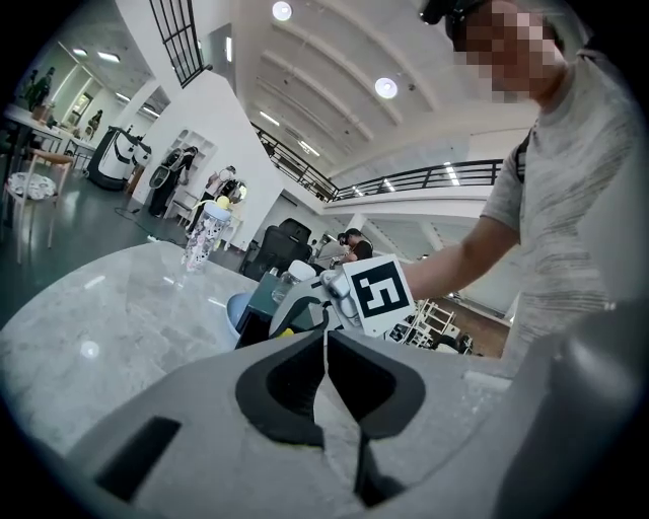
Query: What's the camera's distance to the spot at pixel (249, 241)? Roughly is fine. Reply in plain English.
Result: Looking through the camera, the spot at pixel (249, 241) is about 363 centimeters away.
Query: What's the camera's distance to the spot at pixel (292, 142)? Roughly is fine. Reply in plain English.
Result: Looking through the camera, the spot at pixel (292, 142) is about 652 centimeters away.
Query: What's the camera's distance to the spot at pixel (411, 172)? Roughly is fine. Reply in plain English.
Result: Looking through the camera, the spot at pixel (411, 172) is about 299 centimeters away.
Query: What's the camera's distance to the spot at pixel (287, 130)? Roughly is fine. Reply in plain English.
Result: Looking through the camera, the spot at pixel (287, 130) is about 598 centimeters away.
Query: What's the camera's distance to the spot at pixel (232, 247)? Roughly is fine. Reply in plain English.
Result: Looking through the camera, the spot at pixel (232, 247) is about 347 centimeters away.
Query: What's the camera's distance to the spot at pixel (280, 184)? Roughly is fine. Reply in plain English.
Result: Looking through the camera, the spot at pixel (280, 184) is about 370 centimeters away.
